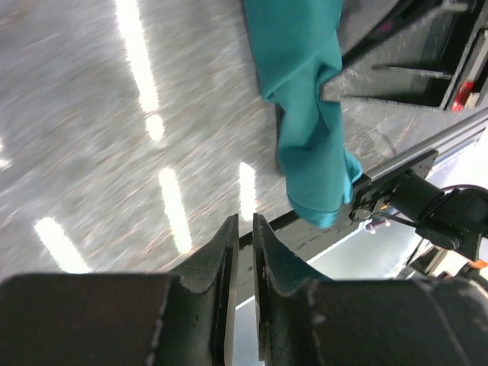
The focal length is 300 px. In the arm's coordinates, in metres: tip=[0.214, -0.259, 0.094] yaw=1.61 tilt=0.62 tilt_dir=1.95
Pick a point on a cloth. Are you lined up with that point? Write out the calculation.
Cloth: at (295, 49)
Going straight down, the gripper lands at: (174, 145)
Gap right in the picture ≈ 0.075 m
Gap up in the picture ≈ 0.057 m
Picture right, in the arm's axes = (cos(yaw), sin(yaw)) = (cos(1.61), sin(1.61)) = (-0.039, 0.999)
Picture up, in the arm's axes = (-sin(yaw), cos(yaw)) = (-0.999, -0.039)
Move = gap right × picture right + gap up × picture up = 0.075 × (-0.039, 0.999) + 0.057 × (-0.999, -0.039) = (-0.060, 0.073) m
New position = tip + move = (0.214, -0.259) + (-0.060, 0.073) = (0.154, -0.186) m
Distance to move = √((-0.060)² + 0.073²) = 0.094 m
Lined up (within 0.02 m)? 0.094 ≥ 0.02, so no
